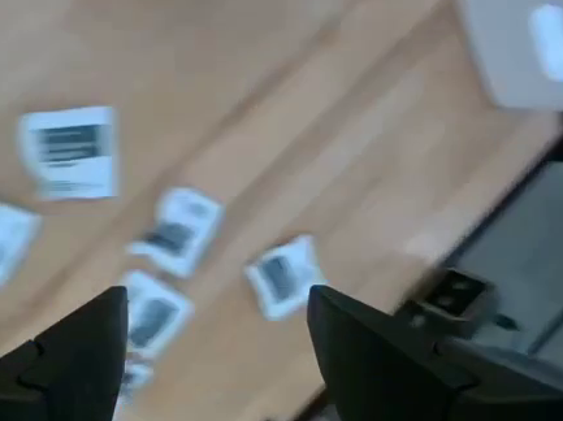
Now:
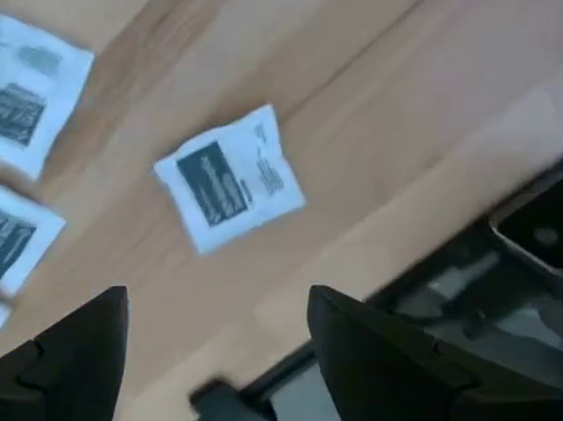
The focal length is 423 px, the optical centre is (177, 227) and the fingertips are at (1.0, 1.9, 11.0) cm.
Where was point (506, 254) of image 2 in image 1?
[429, 314]
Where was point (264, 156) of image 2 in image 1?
[305, 262]
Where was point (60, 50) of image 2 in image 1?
[208, 204]
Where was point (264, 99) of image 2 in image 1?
[304, 231]
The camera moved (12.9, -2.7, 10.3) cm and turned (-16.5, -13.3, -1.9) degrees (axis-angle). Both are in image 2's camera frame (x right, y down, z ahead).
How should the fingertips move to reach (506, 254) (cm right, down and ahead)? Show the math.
In image 1: (429, 314)
Lens distortion: small
Corrected for the turn = (429, 314) rotated by (16.5, 13.3, 1.9) degrees = (577, 207)
Disparity in x = 577 - 506 = 71 px
Pixels from centre = 577 - 177 = 400 px
Depth = (focal length * move right - pixels from centre * move ahead) / disparity = (423 * 12.9 - 400 * 10.3) / 71 = (5456.7 - 4120) / 71 = 1336.7 / 71 = 18.8 cm
Right of the camera: about 14.8 cm
Down from the camera: about 1.2 cm
Offset = (right, down, depth) - fingertips = (14.8, 1.2, 18.8) - (1.0, 1.9, 11.0) = (13.8, -0.7, 7.8) cm
Between the fingers? no
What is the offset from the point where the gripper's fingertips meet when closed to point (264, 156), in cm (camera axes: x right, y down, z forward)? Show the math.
In image 1: (305, 262)
Lens distortion: small
Corrected for the turn = (305, 262) rotated by (16.5, 13.3, 1.9) degrees = (427, 142)
Disparity in x = 427 - 264 = 163 px
Pixels from centre = 427 - 177 = 250 px
Depth = (focal length * move right - pixels from centre * move ahead) / disparity = (423 * 12.9 - 250 * 10.3) / 163 = (5456.7 - 2575) / 163 = 2881.7 / 163 = 17.7 cm
Right of the camera = (x - centre x) * depth / focal length = (264 - 177) * 17.7 / 423 = 3.6 cm
Down from the camera = (y - centre y) * depth / focal length = (156 - 227) * 17.7 / 423 = -3.0 cm
Offset = (right, down, depth) - fingertips = (3.6, -3.0, 17.7) - (1.0, 1.9, 11.0) = (2.6, -4.9, 6.7) cm
Between the fingers? no
